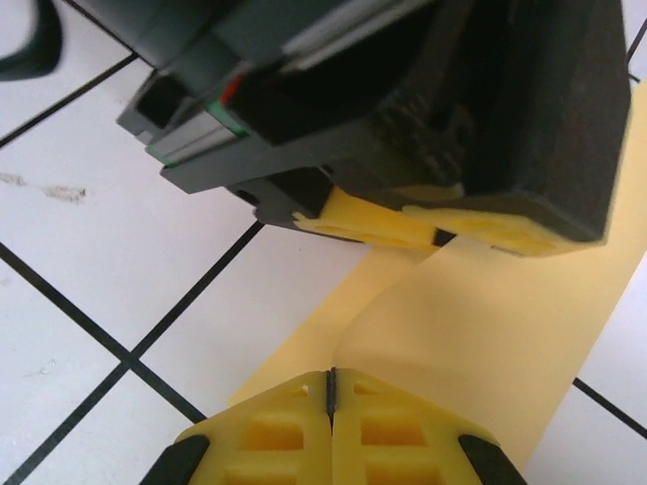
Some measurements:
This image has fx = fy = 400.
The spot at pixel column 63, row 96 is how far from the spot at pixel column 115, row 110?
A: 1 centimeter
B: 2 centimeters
B

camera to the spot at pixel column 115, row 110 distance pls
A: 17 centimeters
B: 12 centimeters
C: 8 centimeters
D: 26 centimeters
A

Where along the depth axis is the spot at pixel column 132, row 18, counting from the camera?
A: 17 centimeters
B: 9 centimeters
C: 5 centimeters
C

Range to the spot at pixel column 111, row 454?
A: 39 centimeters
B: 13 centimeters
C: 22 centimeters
B

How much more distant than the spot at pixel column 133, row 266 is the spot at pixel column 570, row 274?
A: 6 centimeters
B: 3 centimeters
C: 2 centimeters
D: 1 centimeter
B

